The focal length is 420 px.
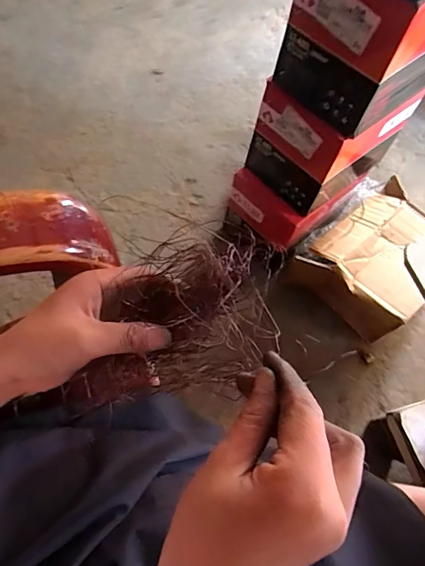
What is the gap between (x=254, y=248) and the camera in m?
1.03

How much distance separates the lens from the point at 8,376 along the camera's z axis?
271 millimetres

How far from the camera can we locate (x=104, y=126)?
124.8cm

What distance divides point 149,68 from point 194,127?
9.63 inches

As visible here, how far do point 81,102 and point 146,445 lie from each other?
3.604ft

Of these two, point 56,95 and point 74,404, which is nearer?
point 74,404

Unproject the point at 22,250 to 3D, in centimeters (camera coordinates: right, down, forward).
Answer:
(-19.1, -3.1, 40.9)

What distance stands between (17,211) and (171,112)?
0.97 metres

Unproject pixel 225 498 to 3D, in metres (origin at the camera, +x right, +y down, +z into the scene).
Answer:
(0.006, 0.102, 0.193)

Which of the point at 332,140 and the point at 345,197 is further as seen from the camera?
the point at 345,197

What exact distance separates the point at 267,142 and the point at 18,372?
70.9 cm

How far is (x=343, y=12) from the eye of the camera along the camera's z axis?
0.62 m

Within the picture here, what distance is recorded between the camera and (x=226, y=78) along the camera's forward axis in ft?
4.48

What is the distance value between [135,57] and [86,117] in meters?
0.26

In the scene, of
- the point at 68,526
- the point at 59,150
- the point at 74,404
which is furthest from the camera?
the point at 59,150

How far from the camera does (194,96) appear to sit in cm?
133.0

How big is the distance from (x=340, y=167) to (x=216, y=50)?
2.700 feet

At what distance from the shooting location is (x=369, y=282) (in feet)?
3.01

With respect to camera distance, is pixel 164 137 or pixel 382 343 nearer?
pixel 382 343

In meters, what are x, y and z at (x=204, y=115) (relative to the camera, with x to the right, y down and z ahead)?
(-0.034, -0.493, 1.307)

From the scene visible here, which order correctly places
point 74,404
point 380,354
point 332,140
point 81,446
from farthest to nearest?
point 380,354 > point 332,140 > point 74,404 > point 81,446

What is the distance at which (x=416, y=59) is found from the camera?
681 mm

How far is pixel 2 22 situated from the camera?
1.35 m
